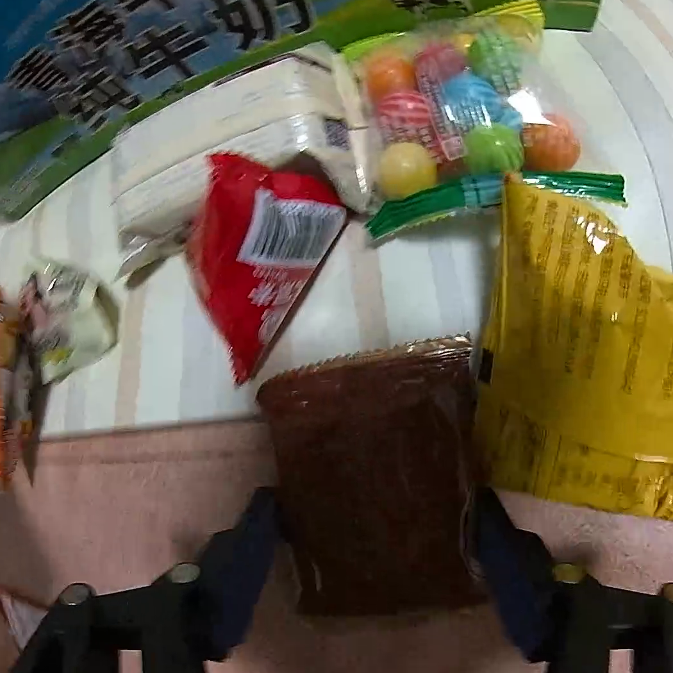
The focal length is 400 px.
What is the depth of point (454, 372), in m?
0.100
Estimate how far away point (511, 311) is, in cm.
9.0
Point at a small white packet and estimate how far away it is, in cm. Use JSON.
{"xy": [69, 316], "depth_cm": 13.0}
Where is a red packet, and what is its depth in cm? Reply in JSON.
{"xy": [262, 259], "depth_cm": 10.5}
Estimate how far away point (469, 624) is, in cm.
10.9
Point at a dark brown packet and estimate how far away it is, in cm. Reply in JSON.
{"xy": [377, 459], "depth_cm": 10.3}
